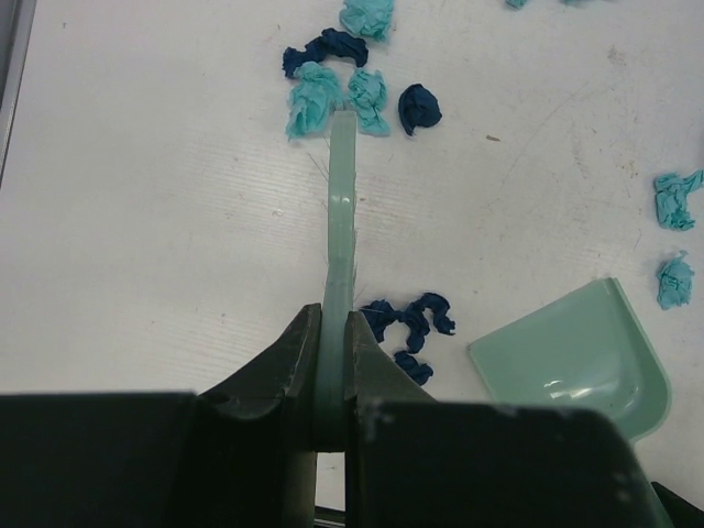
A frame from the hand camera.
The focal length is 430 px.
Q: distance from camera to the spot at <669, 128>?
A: 37.4 centimeters.
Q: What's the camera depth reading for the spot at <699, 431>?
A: 38.7 centimeters.
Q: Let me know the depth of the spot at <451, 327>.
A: 36.1 centimeters.
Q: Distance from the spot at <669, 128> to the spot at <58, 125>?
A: 52.0 centimeters.
